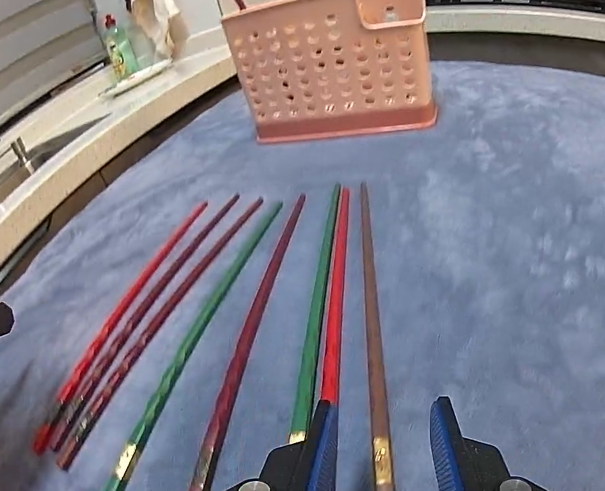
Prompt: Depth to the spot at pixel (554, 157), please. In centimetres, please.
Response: Depth: 27.8 centimetres.

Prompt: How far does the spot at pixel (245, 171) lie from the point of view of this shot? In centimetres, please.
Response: Depth: 38.4 centimetres.

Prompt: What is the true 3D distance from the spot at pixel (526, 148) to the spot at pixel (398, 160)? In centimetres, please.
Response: Around 10.7 centimetres.

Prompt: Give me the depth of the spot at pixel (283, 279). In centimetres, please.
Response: 24.8 centimetres.

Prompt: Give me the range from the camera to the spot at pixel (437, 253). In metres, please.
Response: Roughly 0.228 metres.

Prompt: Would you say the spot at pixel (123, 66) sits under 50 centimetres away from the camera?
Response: No.

